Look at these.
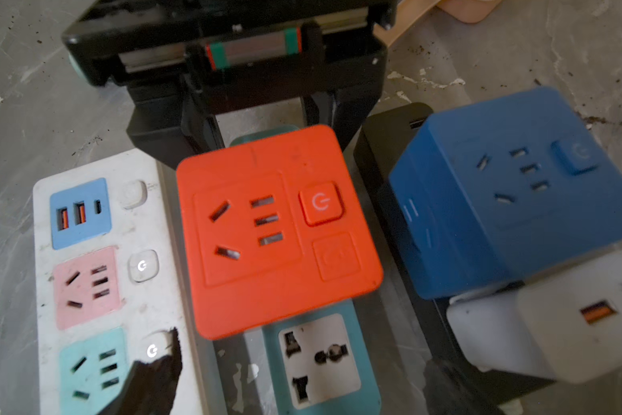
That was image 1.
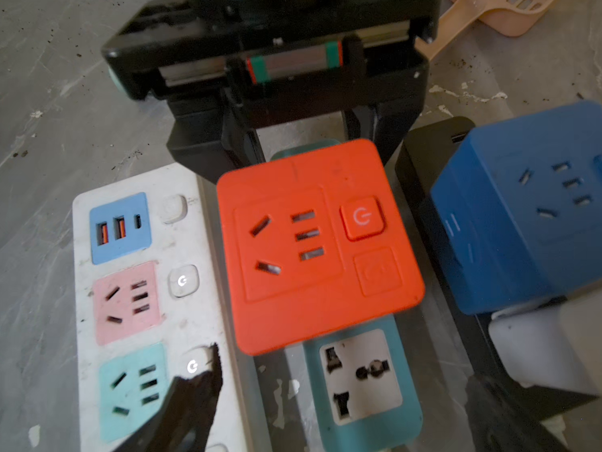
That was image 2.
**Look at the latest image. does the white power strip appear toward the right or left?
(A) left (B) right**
A

